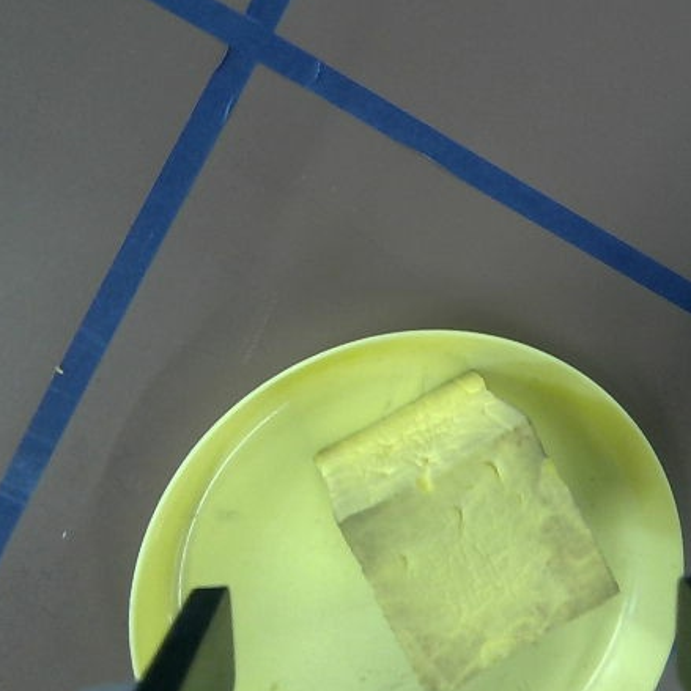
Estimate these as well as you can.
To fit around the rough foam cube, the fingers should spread 58 millimeters.
